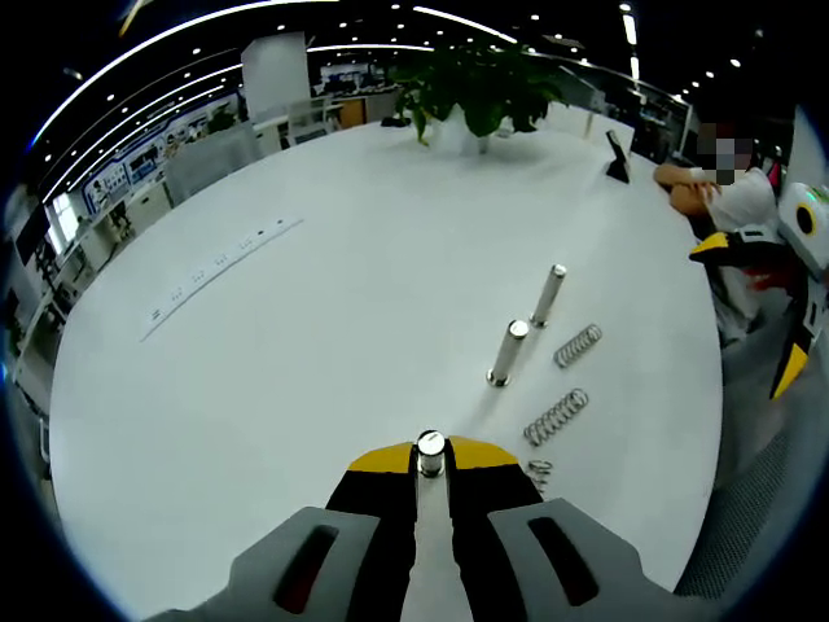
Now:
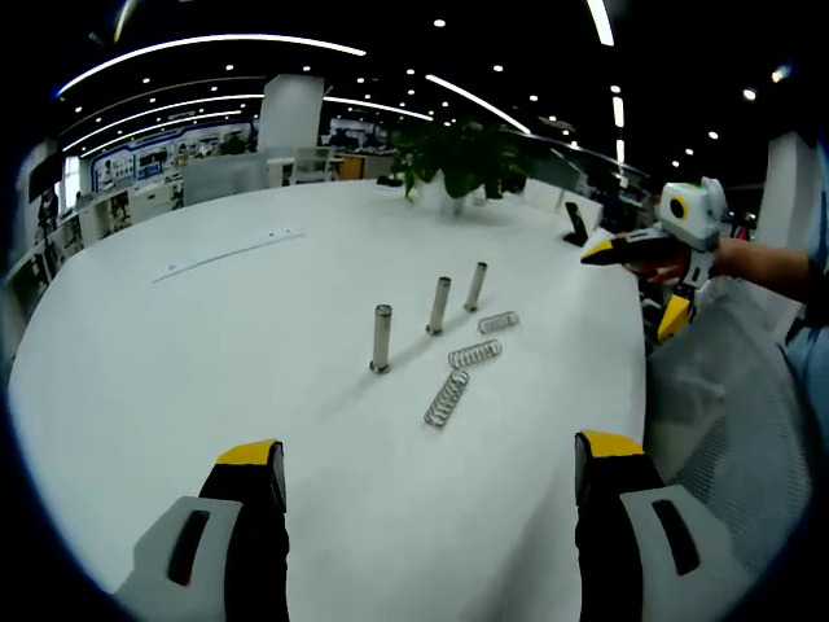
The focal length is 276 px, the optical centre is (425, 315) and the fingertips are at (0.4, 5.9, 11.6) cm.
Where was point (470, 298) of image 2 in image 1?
[539, 310]
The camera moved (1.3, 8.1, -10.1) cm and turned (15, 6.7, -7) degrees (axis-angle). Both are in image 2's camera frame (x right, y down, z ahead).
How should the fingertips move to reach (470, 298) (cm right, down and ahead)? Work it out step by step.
Match in image 1: (539, 310)
Lens distortion: small
With the camera's turn undone = (539, 310) rotated by (-15, -6.7, 7) degrees = (501, 394)
Disparity in y = 394 - 298 = 96 px
Pixels from centre = 394 - 315 = 79 px
Depth = (focal length * move down - pixels from centre * move ahead) / disparity = (276 * 8.1 - 79 * (-10.1)) / 96 = (2235.6 - (-797.9)) / 96 = 3033.5 / 96 = 31.6 cm
Right of the camera = (x - centre x) * depth / focal length = (470 - 425) * 31.6 / 276 = 5.2 cm
Down from the camera = (y - centre y) * depth / focal length = (298 - 315) * 31.6 / 276 = -1.9 cm
From the fingertips = (right, down, depth) - fingertips = (5.2, -1.9, 31.6) - (0.4, 5.9, 11.6) = (4.8, -7.8, 20.0) cm
Between the fingers? no
